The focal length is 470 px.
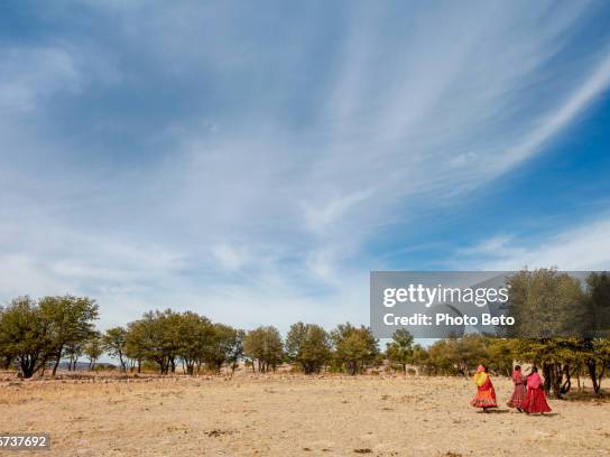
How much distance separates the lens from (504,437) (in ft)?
54.6

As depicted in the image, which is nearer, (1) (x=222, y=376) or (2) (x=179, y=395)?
(2) (x=179, y=395)

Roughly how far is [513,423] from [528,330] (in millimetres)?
15654

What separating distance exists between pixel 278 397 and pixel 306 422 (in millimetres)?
14495

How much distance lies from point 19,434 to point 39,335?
56.6 metres

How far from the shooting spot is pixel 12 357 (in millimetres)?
67003

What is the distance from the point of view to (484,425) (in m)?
19.8

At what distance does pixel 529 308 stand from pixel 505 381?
27878 millimetres

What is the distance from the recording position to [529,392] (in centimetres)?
2336

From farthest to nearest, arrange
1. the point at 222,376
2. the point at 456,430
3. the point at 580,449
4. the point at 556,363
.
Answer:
the point at 222,376 > the point at 556,363 > the point at 456,430 > the point at 580,449

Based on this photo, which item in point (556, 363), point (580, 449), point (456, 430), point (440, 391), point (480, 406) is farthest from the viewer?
point (440, 391)

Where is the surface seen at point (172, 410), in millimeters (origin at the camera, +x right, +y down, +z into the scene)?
(-7242, 9930, 25494)

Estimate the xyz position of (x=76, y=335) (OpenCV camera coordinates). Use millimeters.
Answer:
(-33498, 15706, 68753)

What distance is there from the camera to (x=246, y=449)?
14.8 meters

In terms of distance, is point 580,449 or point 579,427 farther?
point 579,427

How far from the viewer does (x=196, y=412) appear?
24483 millimetres

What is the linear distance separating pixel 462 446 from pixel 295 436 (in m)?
5.93

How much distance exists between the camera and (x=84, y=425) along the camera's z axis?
20.0 metres

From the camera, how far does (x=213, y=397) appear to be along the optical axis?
112ft

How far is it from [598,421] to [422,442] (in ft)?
34.9

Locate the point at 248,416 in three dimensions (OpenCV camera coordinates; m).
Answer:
(-2.81, 9.33, 23.21)

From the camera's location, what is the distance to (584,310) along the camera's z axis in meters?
34.8

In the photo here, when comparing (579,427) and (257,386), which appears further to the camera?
(257,386)
